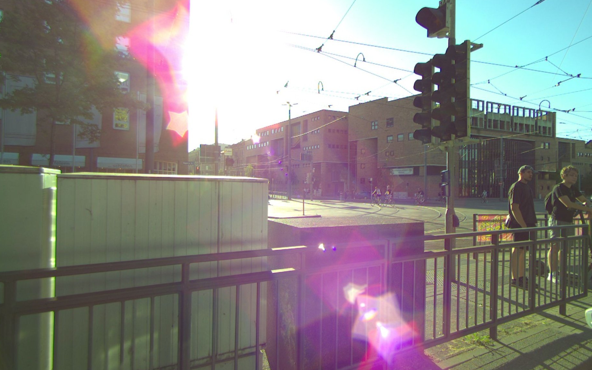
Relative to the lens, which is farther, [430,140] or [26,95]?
[26,95]

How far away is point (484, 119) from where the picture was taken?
68.5 metres

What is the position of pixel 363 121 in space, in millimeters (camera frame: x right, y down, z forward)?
(15673, -14189, 73926)

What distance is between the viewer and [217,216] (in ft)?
56.4

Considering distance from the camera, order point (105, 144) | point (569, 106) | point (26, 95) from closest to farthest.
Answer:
point (26, 95) → point (569, 106) → point (105, 144)

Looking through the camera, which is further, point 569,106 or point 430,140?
point 569,106

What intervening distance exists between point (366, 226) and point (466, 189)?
61478mm

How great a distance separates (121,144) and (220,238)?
65.9 feet

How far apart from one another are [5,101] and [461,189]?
70.0m

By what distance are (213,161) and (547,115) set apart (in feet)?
273

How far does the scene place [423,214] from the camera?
19.1 m

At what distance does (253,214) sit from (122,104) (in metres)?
8.86

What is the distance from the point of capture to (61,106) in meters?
10.8

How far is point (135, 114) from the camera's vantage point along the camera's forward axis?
2143 centimetres

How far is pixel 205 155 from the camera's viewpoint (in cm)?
3227

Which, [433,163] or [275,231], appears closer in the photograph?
[275,231]

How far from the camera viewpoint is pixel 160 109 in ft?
87.0

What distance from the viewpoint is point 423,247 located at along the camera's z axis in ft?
28.3

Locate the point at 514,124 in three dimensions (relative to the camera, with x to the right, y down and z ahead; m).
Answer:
(49.44, -13.18, 72.47)

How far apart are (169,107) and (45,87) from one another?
52.4 feet

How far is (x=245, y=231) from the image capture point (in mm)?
11056

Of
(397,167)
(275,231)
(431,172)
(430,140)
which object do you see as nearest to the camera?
(430,140)

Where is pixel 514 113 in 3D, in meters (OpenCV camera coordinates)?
(49.37, -15.50, 72.33)
